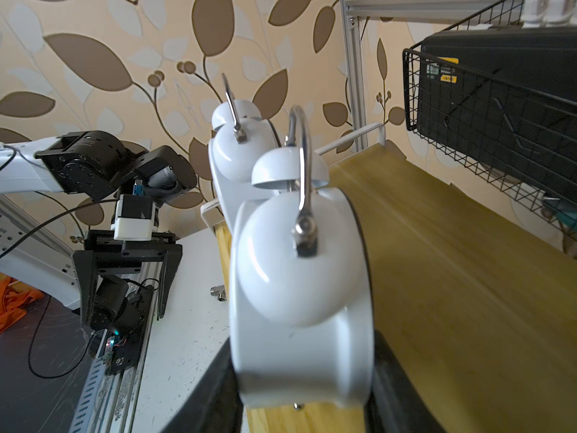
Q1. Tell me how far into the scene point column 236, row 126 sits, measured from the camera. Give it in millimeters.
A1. About 131 millimeters.

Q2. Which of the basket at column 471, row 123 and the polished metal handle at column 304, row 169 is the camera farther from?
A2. The basket.

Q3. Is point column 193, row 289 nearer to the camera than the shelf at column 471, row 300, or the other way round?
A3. The shelf at column 471, row 300.

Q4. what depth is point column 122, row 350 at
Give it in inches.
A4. About 23.0 inches.

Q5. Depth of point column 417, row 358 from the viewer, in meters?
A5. About 0.126 meters.

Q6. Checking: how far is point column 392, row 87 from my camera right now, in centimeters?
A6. About 58.4 centimeters.

